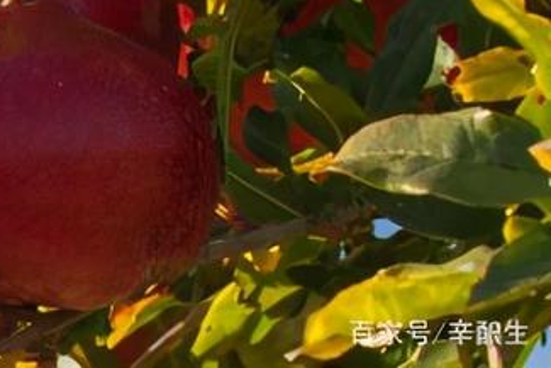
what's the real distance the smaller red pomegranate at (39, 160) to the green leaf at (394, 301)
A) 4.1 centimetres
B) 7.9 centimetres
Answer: B
